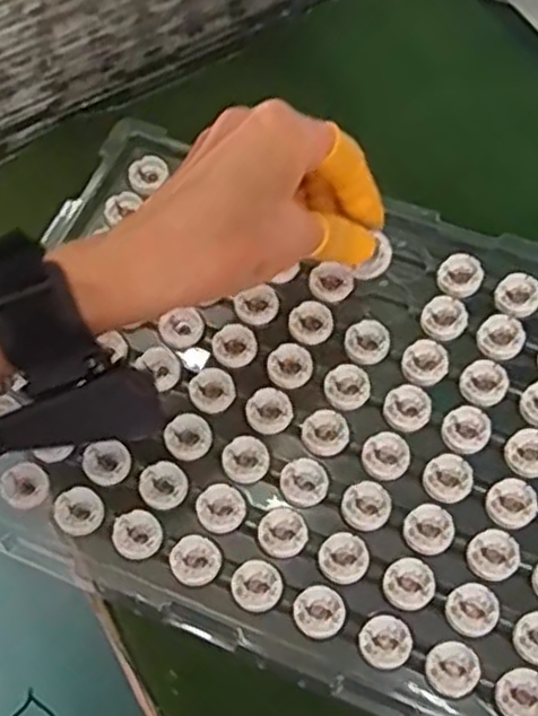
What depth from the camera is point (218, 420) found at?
0.410 metres

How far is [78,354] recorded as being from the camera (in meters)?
0.343

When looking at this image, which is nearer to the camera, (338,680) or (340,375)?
(338,680)

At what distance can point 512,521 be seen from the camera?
37.4 centimetres

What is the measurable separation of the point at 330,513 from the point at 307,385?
2.74 inches

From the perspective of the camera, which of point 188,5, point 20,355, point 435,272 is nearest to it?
point 20,355

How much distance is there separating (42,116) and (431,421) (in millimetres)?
297

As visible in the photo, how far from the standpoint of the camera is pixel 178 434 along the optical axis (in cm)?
40.6

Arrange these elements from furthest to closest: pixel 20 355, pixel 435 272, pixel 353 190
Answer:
pixel 435 272 > pixel 353 190 > pixel 20 355

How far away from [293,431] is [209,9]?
277 millimetres

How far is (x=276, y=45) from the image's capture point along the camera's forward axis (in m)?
0.546

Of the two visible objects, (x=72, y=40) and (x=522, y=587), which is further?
(x=72, y=40)

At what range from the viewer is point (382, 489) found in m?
0.386

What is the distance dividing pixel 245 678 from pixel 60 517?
0.118 metres

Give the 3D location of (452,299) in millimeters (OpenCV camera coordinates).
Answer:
(97, -29, 435)

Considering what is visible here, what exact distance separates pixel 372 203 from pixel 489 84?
192mm

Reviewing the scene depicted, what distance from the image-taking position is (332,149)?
0.370 m

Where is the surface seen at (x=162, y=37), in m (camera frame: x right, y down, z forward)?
(-0.064, -0.190, 0.515)

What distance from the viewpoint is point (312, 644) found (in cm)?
35.3

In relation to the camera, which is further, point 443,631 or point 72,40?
point 72,40

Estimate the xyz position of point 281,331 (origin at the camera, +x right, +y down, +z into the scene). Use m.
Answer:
(0.007, -0.013, 0.432)

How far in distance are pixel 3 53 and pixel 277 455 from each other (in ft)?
0.880

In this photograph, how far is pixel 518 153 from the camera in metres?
0.510
